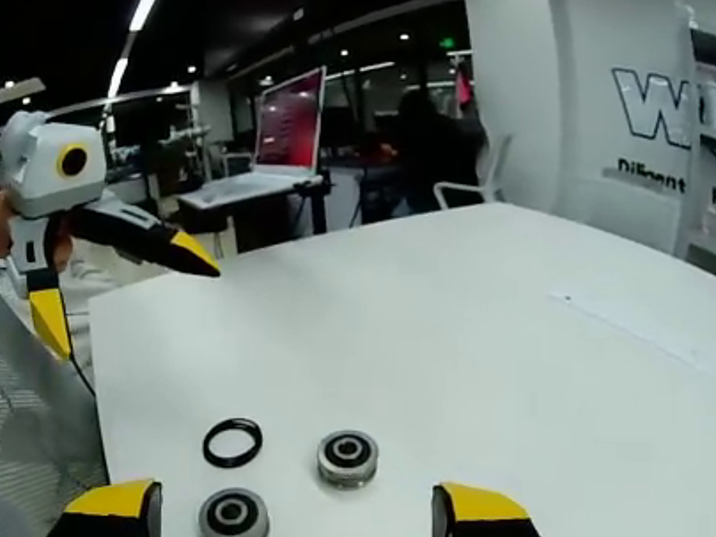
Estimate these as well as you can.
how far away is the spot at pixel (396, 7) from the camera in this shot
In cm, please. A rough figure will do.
309 cm
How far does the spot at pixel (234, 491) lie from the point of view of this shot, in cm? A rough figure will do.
19 cm
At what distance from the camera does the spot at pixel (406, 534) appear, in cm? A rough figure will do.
18 cm
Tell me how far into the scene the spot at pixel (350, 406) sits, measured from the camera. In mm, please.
297 mm
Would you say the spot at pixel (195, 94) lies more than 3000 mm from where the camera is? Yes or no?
yes
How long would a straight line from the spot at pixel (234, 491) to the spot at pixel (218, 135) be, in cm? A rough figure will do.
516 cm
